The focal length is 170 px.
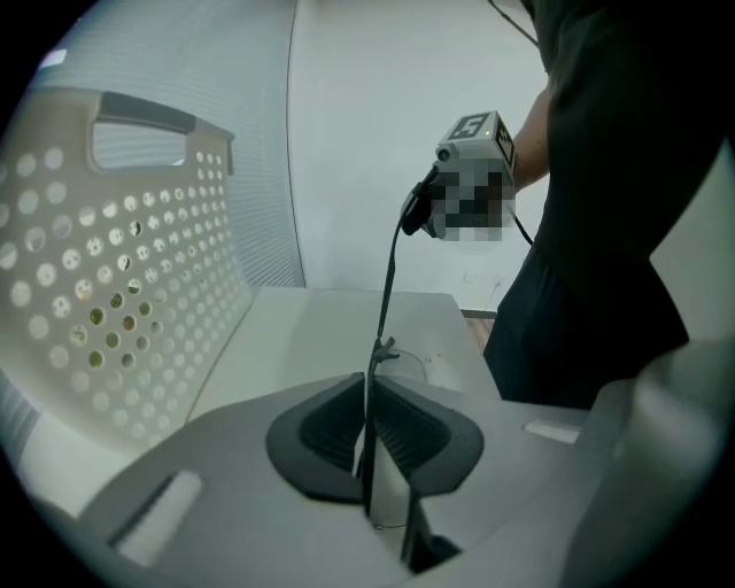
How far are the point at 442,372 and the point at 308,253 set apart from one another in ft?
3.461

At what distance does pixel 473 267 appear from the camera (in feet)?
3.847

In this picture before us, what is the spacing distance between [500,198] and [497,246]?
1207 mm

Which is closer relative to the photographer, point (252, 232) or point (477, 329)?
point (252, 232)

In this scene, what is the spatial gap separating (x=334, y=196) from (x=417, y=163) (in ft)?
1.692

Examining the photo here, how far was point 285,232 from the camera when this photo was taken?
0.830 meters

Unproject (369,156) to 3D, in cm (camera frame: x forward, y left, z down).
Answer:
(80.1, -0.8, -73.7)

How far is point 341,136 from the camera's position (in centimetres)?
72.3

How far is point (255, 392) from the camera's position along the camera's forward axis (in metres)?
0.120

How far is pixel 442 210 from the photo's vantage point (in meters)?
0.157

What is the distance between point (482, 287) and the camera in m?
1.257

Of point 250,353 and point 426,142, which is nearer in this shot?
point 250,353

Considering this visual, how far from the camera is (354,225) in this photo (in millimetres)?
994

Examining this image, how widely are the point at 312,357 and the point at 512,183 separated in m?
0.306

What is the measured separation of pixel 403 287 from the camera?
1.278 metres

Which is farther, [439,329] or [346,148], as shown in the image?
[346,148]

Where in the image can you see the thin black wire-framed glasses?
[388,293]

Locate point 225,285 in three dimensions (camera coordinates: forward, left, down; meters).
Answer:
(0.160, 0.157, -0.007)
